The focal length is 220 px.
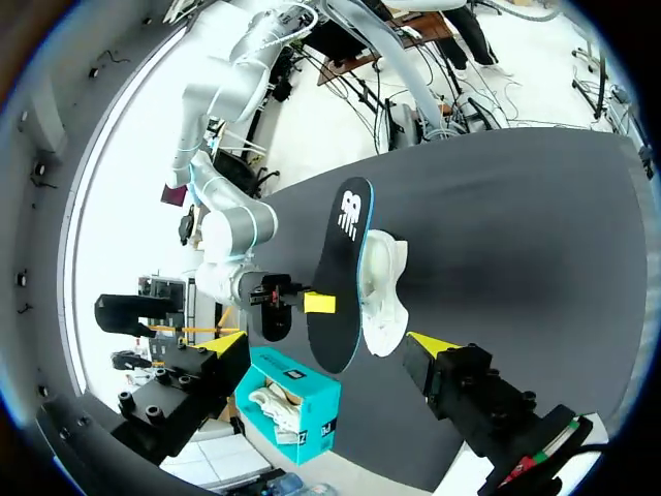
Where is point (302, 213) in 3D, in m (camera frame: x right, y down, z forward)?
(-0.099, -0.149, 0.802)

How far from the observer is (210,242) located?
41.5 cm

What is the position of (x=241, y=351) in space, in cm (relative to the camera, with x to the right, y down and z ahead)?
(-4.7, 5.3, 10.2)

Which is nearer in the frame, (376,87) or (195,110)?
(195,110)

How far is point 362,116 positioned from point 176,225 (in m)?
2.711

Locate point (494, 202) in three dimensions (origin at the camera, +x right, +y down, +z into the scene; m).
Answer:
(0.364, -0.113, 0.369)

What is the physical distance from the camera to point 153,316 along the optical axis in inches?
64.56

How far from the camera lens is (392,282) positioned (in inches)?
17.77

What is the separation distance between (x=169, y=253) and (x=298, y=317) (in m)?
2.707

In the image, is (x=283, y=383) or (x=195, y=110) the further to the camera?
(x=283, y=383)

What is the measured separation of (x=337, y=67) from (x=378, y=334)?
126.7 centimetres

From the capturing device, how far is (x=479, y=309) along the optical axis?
365 mm

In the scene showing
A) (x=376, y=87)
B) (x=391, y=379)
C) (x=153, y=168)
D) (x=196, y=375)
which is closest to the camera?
(x=196, y=375)

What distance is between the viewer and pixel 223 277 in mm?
378

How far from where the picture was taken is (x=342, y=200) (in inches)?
10.83

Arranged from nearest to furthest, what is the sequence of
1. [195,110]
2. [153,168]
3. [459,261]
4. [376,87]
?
1. [195,110]
2. [459,261]
3. [376,87]
4. [153,168]

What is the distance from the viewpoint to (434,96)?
779mm

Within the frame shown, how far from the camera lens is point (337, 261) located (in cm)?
27.5

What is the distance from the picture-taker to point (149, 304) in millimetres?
1579

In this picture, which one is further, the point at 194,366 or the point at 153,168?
the point at 153,168

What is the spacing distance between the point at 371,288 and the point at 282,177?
2260mm

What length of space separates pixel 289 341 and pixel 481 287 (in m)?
0.641

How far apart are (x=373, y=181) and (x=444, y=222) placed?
0.815 feet
